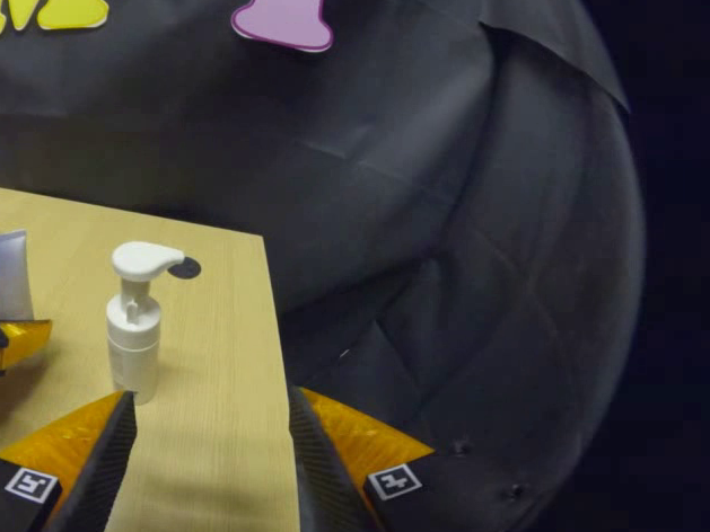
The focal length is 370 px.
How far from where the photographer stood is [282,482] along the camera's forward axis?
0.312 meters

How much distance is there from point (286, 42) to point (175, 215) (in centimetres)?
43.5

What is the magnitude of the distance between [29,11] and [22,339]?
662 millimetres

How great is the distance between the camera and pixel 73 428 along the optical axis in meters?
0.083

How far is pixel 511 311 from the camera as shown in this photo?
70.5 centimetres

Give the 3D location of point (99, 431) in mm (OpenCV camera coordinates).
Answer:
(-76, 63, 88)

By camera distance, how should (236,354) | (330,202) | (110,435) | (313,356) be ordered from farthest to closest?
(313,356), (330,202), (236,354), (110,435)

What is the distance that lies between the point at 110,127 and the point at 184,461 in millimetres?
616

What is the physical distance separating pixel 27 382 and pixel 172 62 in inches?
23.18

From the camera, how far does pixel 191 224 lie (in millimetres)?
652

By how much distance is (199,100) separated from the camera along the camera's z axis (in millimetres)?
541

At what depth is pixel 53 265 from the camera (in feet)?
1.317

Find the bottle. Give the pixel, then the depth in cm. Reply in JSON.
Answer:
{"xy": [136, 333], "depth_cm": 24.3}

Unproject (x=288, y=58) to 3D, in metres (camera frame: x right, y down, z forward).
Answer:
(-0.078, -0.403, 0.545)

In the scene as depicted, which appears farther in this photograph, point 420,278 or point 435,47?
point 420,278

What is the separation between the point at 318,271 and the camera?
849 millimetres

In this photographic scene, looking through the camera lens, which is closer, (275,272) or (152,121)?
(152,121)

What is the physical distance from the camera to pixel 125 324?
0.239 m
